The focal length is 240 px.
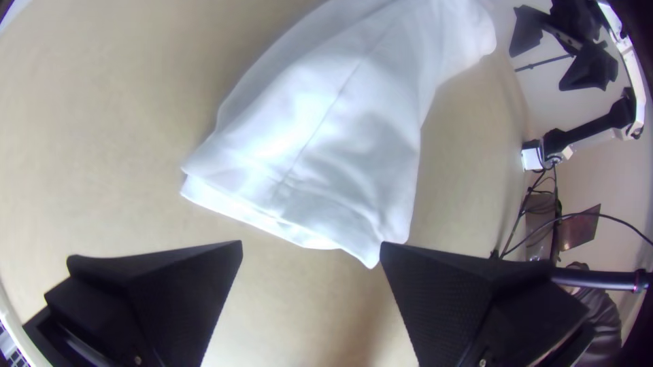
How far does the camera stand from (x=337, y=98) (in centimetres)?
13.2

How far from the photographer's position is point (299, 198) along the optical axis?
0.124 m

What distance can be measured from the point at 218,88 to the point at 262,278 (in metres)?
0.148

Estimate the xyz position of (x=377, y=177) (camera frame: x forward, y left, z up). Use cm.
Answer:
(12.8, -3.8, 0.6)

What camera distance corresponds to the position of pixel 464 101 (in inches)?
11.28

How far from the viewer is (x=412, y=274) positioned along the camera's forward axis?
0.254 ft

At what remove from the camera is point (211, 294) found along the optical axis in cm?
7.7

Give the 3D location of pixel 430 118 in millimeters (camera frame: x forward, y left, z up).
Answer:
(245, -144, 83)

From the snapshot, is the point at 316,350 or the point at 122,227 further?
the point at 316,350

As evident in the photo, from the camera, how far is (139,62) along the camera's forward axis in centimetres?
13.0

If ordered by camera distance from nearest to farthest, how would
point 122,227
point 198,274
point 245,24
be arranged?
point 198,274 < point 122,227 < point 245,24

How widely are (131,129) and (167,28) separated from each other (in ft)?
0.308

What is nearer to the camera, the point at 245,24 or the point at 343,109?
the point at 343,109

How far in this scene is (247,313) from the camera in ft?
0.519

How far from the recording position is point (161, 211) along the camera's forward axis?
5.48 inches

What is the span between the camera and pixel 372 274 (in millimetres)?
203

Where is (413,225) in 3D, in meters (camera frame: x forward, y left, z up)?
(0.224, -0.106, -0.039)

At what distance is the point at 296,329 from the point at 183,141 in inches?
6.82

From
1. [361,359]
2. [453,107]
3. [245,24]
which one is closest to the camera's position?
[245,24]

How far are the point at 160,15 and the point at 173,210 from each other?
0.173 meters

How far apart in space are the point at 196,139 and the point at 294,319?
16.0 cm

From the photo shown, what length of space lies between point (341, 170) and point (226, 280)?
0.264ft

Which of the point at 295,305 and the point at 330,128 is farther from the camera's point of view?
the point at 295,305
